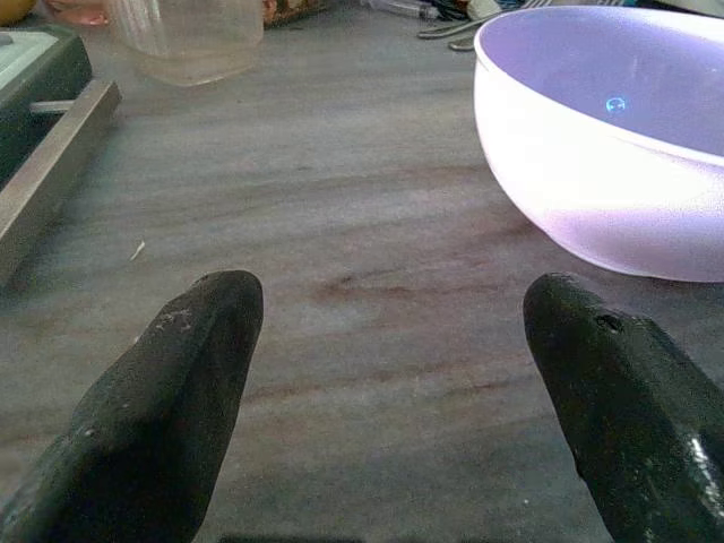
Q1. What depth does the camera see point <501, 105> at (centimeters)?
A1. It's 12.8 cm away.

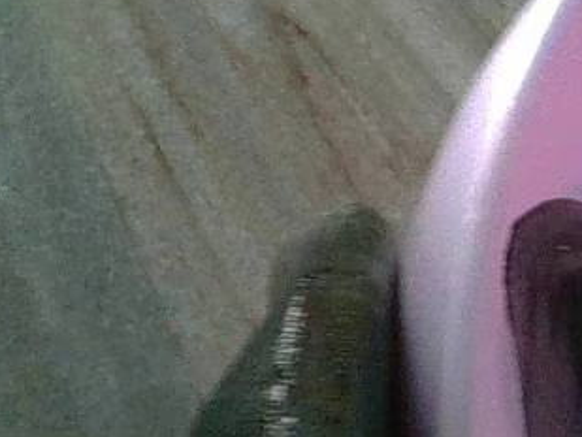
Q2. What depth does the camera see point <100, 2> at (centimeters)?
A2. It's 17.4 cm away.

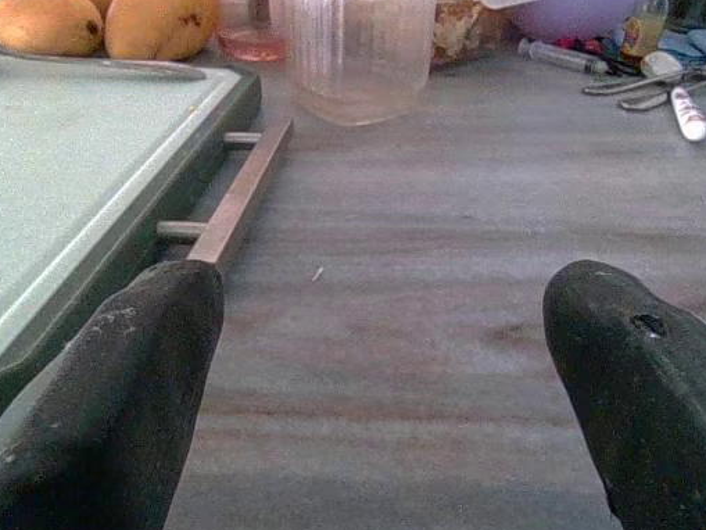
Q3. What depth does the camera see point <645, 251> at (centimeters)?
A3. It's 22.6 cm away.

